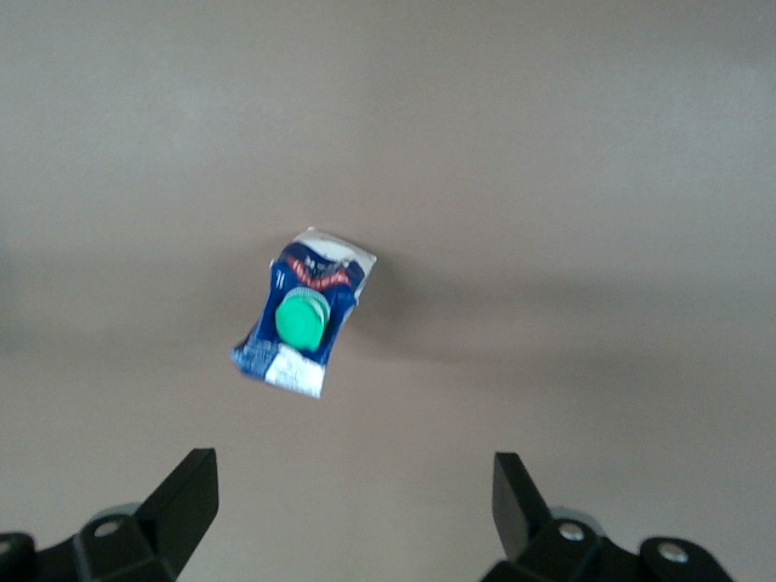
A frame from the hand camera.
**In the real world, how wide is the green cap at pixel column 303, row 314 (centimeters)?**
3.3

